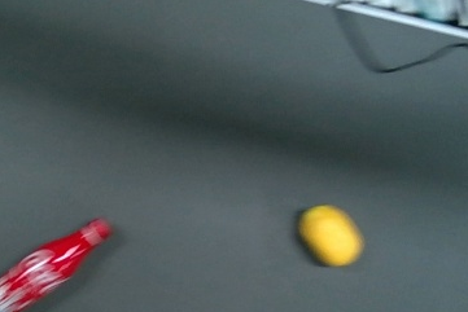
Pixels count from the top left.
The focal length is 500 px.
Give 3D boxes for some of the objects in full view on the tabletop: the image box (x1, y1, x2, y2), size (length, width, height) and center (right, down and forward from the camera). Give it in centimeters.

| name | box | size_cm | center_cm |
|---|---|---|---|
| yellow lemon | [298, 205, 364, 267] | [8.2, 7.3, 4.6] | [12.2, 9.7, 63.6] |

